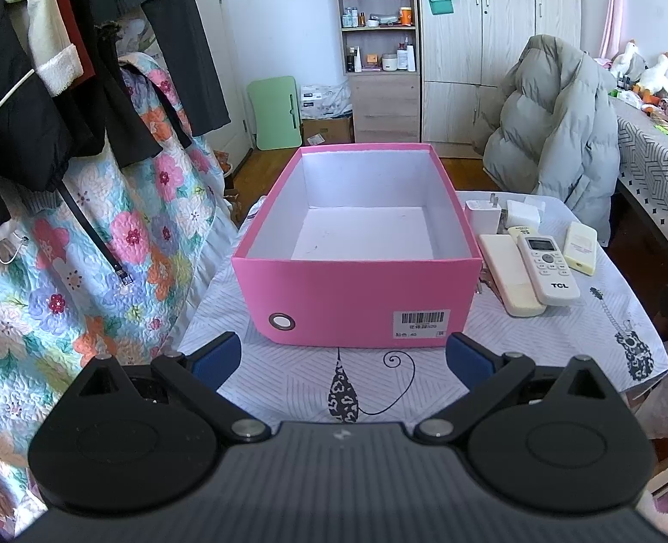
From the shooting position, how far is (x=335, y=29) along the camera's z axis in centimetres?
174.2

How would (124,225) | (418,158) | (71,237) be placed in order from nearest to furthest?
(418,158) < (71,237) < (124,225)

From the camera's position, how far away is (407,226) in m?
0.467

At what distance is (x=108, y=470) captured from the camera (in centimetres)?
4.0

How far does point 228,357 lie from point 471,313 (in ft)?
0.925

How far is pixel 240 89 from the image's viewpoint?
214.8 cm

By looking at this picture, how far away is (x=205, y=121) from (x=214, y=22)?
144.8 cm

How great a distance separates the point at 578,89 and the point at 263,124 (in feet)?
7.592

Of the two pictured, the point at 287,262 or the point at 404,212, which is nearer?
the point at 287,262

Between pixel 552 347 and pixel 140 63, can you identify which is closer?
pixel 552 347

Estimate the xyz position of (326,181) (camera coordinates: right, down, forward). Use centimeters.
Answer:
(-1.2, -14.2, 49.2)

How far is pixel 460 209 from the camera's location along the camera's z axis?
11.43 inches

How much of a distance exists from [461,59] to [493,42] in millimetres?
260

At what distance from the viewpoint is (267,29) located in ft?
5.921

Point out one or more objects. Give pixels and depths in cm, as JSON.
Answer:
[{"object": "pink box", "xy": [354, 296], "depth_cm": 25.9}]

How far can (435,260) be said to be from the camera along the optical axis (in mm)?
227

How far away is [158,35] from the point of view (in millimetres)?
689

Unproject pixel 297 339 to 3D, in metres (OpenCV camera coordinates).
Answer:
(-0.035, 0.067, 0.308)
